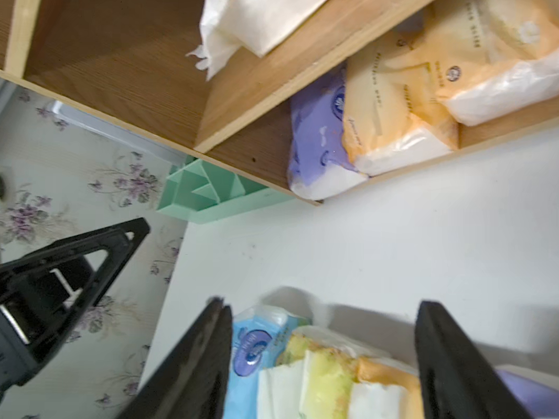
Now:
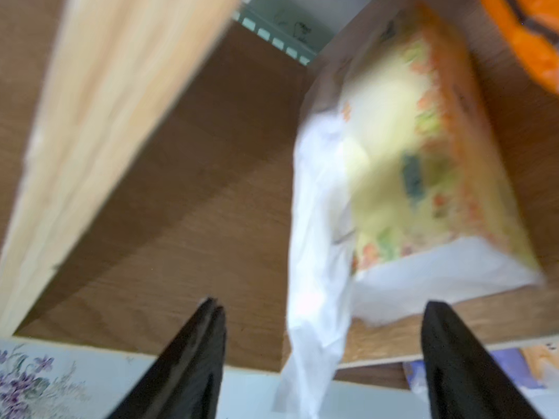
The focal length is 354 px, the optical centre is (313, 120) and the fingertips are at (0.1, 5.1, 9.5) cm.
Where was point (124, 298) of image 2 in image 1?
[89, 80]
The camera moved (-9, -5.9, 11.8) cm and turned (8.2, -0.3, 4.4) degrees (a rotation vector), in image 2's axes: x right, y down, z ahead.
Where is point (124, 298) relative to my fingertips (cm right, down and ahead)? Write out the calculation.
Match in image 1: (89, 80)
Lens distortion: small, but non-square pixels can throw off triangulation
Estimated depth ≈ 18.0 cm
Right of the camera ≈ -9.7 cm
Down from the camera ≈ 8.5 cm
Offset = (right, down, depth) - fingertips = (-9.7, 8.5, 18.0) - (0.1, 5.1, 9.5) = (-9.8, 3.4, 8.5) cm
Would closing now pinch that exact spot? no
